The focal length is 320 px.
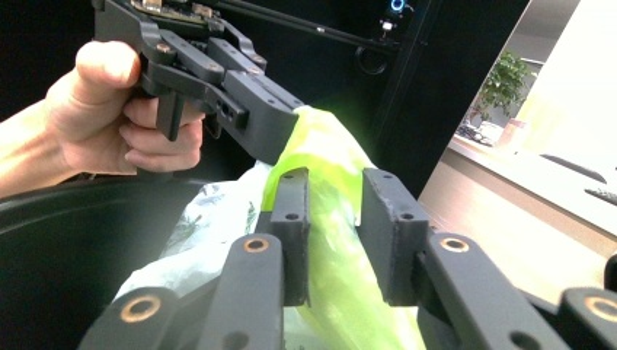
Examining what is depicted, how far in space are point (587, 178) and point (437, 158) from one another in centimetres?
82.0

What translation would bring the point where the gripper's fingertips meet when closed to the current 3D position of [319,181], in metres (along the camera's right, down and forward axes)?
(-0.004, -0.006, 0.006)

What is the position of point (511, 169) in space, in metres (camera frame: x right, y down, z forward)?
(0.924, -0.024, 1.418)

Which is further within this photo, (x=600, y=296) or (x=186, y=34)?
(x=186, y=34)

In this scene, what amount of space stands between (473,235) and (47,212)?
5.673 feet

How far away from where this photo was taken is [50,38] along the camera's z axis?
3.233 feet

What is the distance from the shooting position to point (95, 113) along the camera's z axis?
198 mm

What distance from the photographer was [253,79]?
6.11 inches

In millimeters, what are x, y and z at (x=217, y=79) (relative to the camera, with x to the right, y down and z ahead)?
(-42, -44, 147)

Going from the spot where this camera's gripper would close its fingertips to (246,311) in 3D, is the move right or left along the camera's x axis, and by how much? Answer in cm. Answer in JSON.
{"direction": "left", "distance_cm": 2.0}

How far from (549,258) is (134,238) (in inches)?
61.94

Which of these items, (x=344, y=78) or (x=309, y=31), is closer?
(x=309, y=31)

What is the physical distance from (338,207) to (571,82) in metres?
4.400

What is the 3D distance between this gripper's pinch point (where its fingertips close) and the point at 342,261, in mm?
22

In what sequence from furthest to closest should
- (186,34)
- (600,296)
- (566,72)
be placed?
(566,72) → (186,34) → (600,296)

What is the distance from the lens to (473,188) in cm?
157.7

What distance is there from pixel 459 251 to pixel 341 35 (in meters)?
1.497

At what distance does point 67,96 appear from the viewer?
19.0cm

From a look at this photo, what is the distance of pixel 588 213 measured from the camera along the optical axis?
1.172m

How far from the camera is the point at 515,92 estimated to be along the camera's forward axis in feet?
11.981

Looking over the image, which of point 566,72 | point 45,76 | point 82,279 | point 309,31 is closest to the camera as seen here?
point 82,279

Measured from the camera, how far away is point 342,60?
153.9cm

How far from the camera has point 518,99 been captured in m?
3.660

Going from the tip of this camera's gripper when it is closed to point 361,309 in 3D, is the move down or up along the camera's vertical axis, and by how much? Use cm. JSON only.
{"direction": "down", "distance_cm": 3.7}

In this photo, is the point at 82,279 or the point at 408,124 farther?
the point at 408,124

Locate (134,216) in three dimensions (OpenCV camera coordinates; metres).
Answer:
(-0.126, 0.030, 0.230)

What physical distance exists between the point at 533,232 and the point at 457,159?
1.585 feet
